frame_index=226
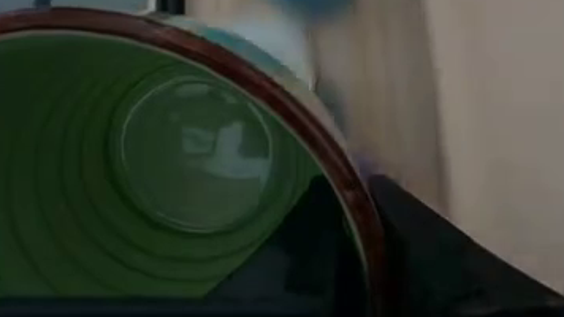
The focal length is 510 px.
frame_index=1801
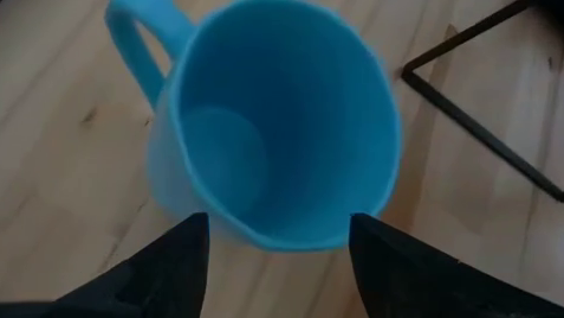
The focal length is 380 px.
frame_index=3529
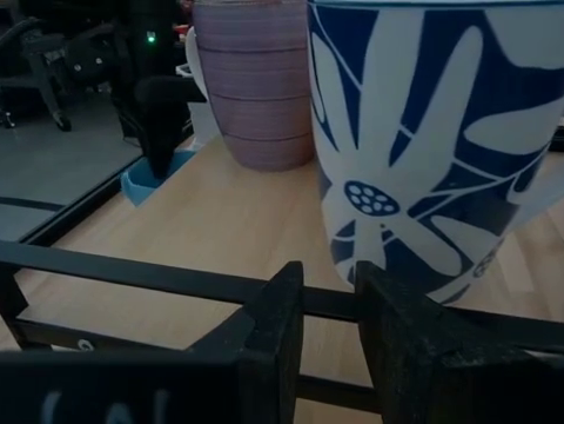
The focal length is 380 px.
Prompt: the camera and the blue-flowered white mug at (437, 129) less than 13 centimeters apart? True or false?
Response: true

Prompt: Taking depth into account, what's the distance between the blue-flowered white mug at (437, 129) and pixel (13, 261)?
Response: about 14.9 centimeters

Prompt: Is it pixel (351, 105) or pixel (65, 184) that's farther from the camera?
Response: pixel (65, 184)

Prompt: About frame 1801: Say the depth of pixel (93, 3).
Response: about 19.0 centimeters

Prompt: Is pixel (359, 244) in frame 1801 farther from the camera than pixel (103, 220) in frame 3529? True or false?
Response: false

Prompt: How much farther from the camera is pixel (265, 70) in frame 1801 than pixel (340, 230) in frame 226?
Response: 8.1 centimeters

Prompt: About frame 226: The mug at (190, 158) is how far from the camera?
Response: about 16.2 centimeters

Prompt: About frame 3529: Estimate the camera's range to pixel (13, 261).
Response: about 14.0 centimeters

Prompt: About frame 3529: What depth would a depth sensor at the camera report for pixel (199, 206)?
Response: about 22.6 centimeters

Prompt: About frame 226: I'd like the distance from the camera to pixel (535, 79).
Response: about 21.8 centimeters

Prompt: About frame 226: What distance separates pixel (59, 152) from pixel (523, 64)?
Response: about 19.0 centimeters

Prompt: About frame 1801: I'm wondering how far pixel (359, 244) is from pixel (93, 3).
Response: about 17.8 centimeters

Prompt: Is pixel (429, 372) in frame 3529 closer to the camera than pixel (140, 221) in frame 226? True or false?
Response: true

